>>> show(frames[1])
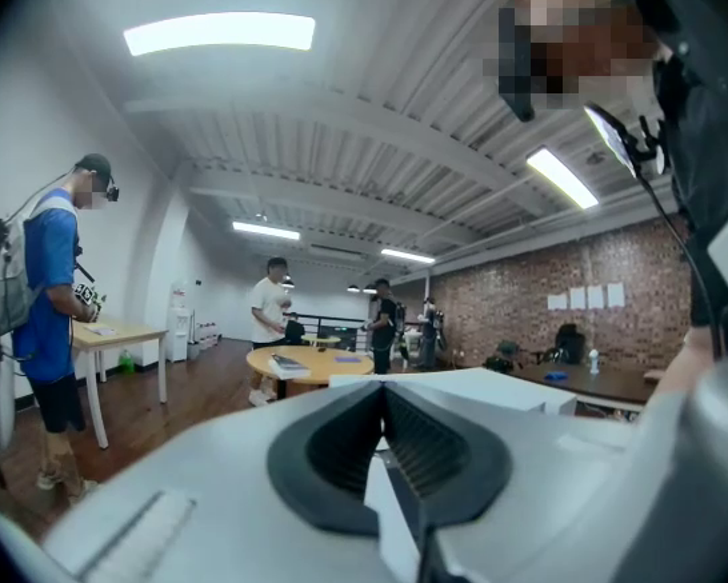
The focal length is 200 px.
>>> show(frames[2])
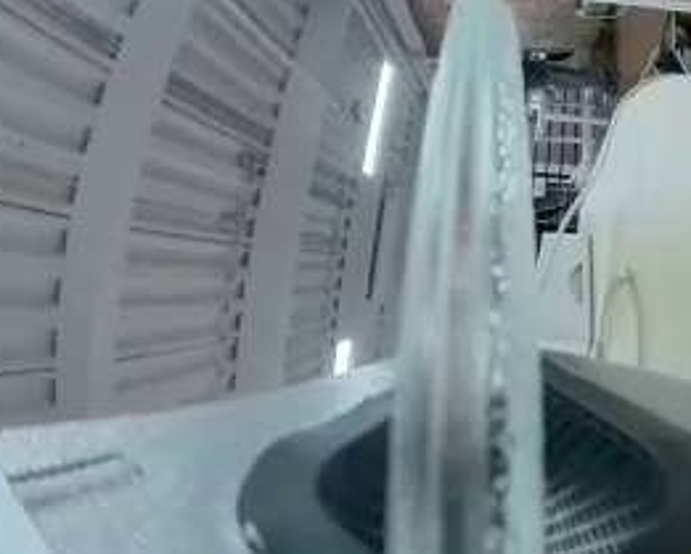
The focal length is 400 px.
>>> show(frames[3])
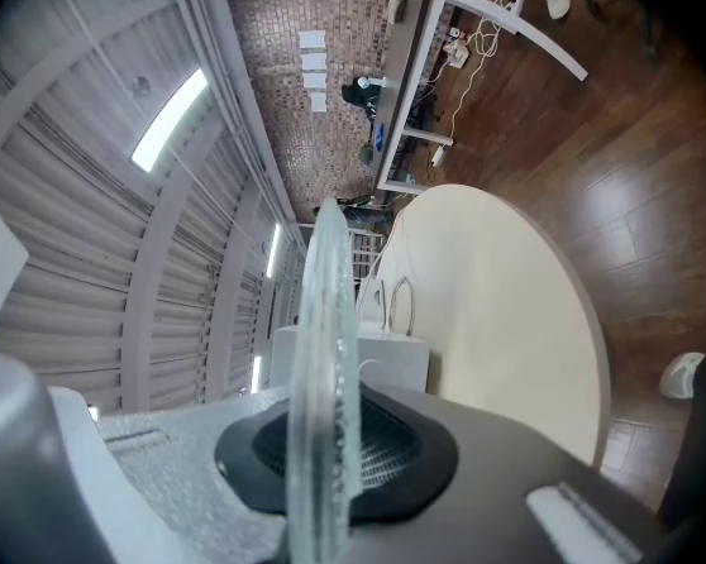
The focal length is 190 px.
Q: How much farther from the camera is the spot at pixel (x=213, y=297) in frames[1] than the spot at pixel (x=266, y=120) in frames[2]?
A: 0.94m
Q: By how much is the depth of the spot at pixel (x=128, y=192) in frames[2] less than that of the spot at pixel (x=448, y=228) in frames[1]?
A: 1.40m
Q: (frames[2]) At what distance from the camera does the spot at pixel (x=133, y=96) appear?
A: about 1.77m
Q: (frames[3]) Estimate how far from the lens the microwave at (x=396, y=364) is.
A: about 0.25m
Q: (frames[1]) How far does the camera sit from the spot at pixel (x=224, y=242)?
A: about 4.20m
